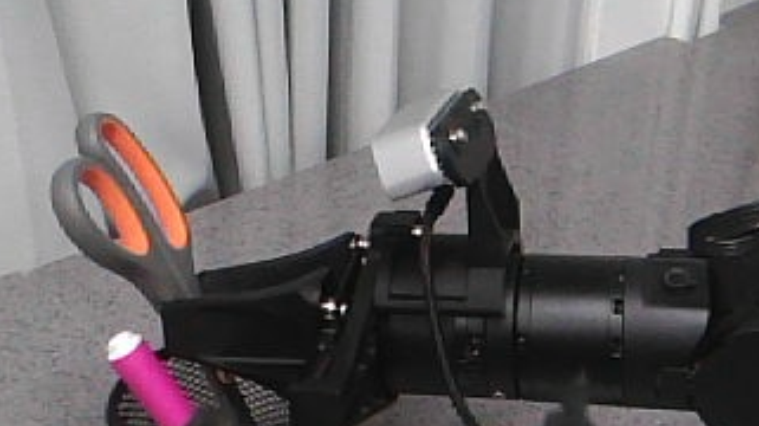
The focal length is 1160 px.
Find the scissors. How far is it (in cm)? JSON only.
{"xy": [143, 237], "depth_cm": 43.8}
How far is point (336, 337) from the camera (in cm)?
41.9
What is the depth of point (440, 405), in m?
0.613
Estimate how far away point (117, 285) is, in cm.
69.8
